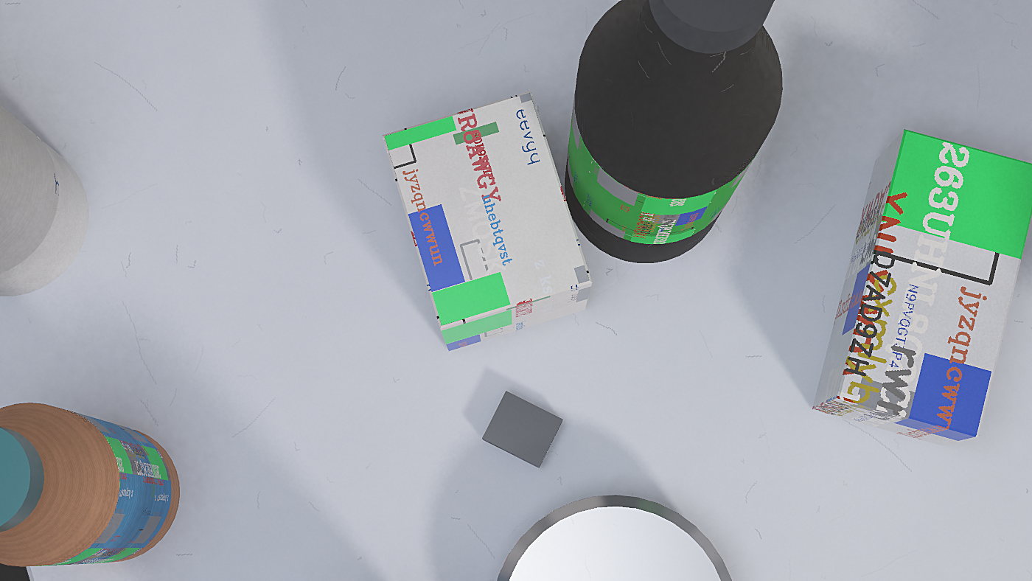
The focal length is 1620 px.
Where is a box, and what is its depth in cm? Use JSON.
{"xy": [928, 290], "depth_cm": 55.3}
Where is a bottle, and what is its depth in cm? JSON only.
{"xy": [668, 121], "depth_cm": 44.2}
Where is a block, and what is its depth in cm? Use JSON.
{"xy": [522, 429], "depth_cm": 58.5}
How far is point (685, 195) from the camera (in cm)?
48.6
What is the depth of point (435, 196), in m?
0.542
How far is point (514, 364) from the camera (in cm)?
59.8
